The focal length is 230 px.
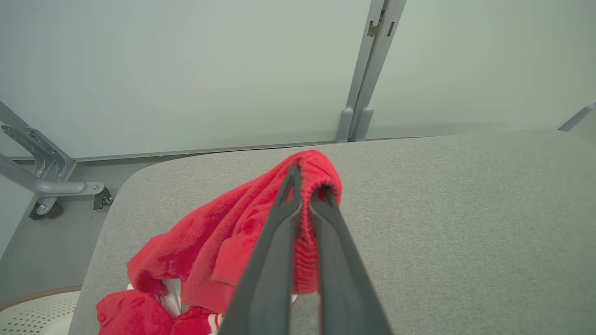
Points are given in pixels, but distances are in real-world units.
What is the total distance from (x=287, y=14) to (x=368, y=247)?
1.636 ft

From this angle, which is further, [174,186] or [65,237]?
[65,237]

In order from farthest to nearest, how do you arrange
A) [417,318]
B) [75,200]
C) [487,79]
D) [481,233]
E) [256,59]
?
[75,200] > [487,79] > [256,59] > [481,233] > [417,318]

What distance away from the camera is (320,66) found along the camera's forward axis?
612 millimetres

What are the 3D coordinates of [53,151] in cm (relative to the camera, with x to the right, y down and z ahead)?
(-84.8, -2.5, 75.4)

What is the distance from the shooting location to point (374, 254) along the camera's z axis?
0.34 meters

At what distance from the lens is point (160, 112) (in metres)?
0.68

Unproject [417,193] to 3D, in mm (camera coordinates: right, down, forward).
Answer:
(214, 61, 404)

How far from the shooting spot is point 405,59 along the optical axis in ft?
2.03

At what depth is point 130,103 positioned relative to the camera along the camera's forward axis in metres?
0.64

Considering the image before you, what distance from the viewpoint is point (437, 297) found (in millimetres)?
305

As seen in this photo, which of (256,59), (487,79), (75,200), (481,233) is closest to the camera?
(481,233)

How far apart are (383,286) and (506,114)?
36.00 inches

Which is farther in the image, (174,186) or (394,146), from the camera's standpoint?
(394,146)

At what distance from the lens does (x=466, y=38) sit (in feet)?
1.90

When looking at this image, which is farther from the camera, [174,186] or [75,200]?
[75,200]

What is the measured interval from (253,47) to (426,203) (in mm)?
505

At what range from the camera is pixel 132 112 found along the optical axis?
665 millimetres

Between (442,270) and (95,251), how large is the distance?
0.55 meters

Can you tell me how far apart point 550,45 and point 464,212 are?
64.8 centimetres

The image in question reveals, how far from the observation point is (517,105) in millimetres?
800

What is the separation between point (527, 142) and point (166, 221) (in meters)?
0.77

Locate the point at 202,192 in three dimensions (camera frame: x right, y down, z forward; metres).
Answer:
(-0.168, 0.059, 0.403)
